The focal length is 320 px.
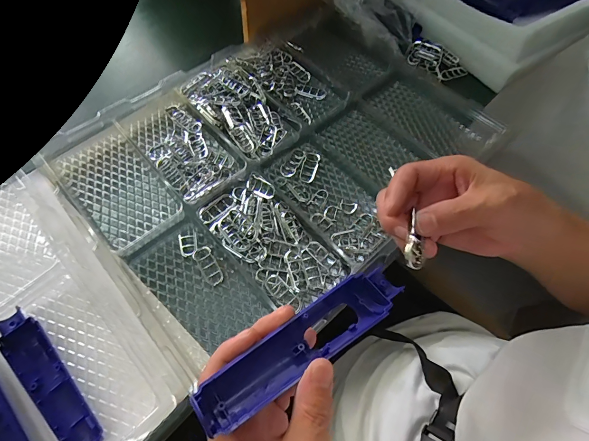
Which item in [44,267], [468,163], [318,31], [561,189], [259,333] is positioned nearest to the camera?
[259,333]

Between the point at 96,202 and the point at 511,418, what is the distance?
508mm

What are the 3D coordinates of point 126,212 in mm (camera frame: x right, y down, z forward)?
(-226, -11, 426)

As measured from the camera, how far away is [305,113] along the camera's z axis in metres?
0.509

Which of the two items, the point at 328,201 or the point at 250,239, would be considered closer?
the point at 250,239

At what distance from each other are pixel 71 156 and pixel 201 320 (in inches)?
12.38

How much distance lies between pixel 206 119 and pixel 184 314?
286 millimetres

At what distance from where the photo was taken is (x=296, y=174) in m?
0.464

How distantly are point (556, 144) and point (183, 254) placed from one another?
37.41 inches

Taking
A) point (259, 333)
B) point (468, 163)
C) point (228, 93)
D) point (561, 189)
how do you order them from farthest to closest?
point (561, 189), point (228, 93), point (468, 163), point (259, 333)

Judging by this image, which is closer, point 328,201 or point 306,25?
point 328,201

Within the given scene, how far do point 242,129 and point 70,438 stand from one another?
0.410 meters

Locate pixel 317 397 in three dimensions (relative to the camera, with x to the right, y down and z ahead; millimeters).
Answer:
(14, 108, 194)

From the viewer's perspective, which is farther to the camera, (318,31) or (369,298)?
(318,31)

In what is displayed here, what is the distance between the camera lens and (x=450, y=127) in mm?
506

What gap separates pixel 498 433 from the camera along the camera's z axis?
0.838 feet

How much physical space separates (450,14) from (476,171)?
1.549 ft

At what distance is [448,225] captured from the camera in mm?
233

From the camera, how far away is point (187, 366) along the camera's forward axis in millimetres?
323

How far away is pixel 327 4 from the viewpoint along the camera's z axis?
576mm

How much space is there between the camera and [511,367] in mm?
284

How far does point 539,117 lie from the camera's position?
31.86 inches

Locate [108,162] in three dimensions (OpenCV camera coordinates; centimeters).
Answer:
(-27.1, -8.4, 46.0)
